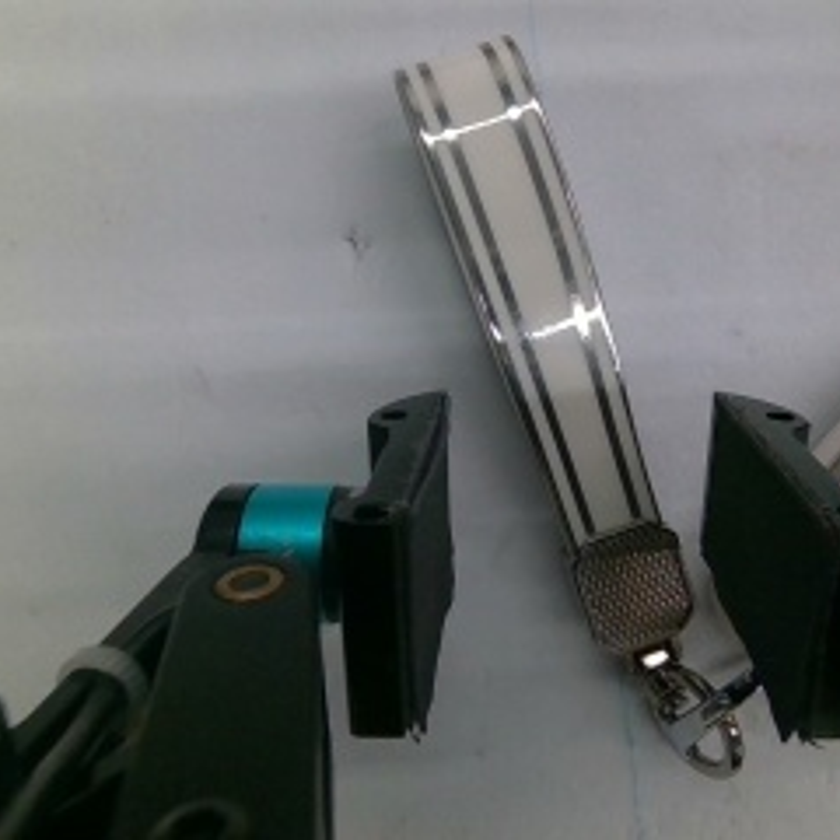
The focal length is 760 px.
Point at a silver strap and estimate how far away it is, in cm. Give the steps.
Location: (474, 110)
Opposite edges: (513, 395), (618, 357)
Span in pixels = √((618 - 513)² + (395 - 357)²) = 112 px
Actual span ≈ 1.6 cm
Distance = focal length × actual span / span in pixels = 760 × 1.6 / 112 = 10.9 cm
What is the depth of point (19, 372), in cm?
11.7
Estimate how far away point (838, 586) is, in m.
0.070
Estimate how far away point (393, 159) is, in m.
0.121
